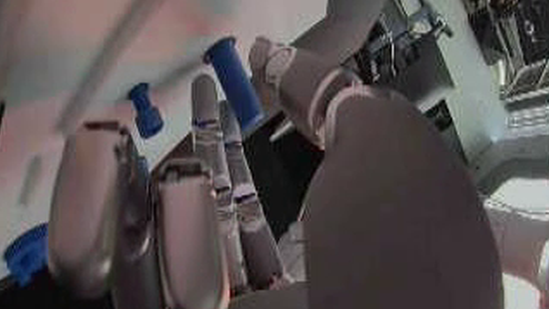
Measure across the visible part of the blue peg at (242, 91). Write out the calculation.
Actual size: about 4.6 cm
Edges: (216, 41), (258, 120)
Size in the image = sqrt((258 - 216)^2 + (120 - 41)^2) = 89 px
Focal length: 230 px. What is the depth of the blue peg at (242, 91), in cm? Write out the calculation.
Depth = focal length * actual size / size in the image = 230 * 4.6 / 89 = 11.9 cm
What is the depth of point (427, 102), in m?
1.291
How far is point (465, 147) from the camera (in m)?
2.406
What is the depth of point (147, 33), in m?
0.084
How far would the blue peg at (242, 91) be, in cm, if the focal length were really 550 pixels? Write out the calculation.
Depth = focal length * actual size / size in the image = 550 * 4.6 / 89 = 28.4 cm
